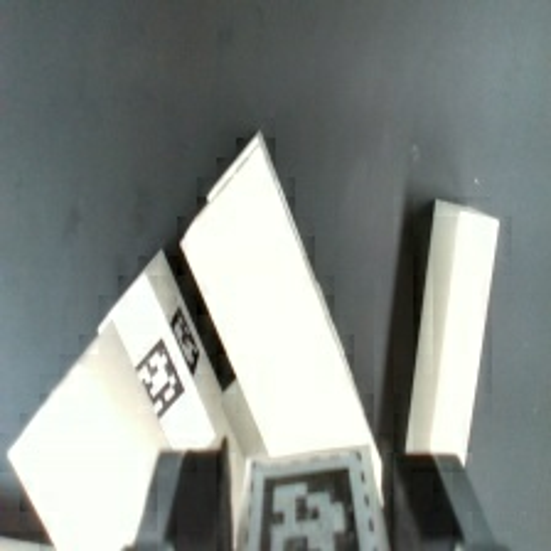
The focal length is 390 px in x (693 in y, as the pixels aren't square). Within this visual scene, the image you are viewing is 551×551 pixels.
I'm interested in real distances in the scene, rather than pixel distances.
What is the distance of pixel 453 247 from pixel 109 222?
18.6 cm

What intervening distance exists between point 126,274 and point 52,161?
0.169 feet

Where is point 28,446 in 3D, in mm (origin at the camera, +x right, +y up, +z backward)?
(-85, -33, -132)

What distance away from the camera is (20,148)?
21.2 cm

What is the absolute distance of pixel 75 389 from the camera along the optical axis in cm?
12.8

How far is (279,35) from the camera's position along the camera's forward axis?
0.693ft

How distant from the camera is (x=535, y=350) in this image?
240 millimetres

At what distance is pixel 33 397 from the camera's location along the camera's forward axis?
9.01 inches

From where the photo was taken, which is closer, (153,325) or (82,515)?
(82,515)

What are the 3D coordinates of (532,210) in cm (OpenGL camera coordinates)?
(14.9, 2.0, -23.0)

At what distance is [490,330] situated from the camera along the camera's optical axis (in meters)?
0.237

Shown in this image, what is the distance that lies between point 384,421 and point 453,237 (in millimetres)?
78

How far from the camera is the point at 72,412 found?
0.129 meters

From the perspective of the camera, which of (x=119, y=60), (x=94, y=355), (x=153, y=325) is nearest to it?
(x=94, y=355)

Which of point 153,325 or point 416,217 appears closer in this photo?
point 153,325

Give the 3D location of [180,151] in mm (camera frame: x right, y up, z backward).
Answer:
(-55, 37, -216)

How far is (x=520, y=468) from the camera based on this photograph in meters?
0.250

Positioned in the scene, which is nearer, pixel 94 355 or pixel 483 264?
pixel 94 355

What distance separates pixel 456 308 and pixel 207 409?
0.133 m

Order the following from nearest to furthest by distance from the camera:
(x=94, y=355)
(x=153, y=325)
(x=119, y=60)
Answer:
(x=94, y=355) < (x=153, y=325) < (x=119, y=60)

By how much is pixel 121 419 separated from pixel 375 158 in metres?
0.154

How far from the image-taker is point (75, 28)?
0.676 ft

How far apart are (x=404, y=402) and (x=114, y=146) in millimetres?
190
